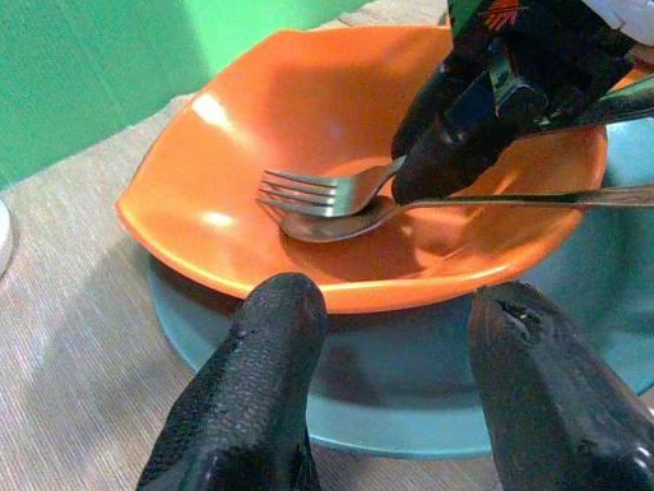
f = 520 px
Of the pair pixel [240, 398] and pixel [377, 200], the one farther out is pixel [377, 200].
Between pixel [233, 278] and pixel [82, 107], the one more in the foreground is pixel [233, 278].
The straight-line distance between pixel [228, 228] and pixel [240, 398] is 168 mm.
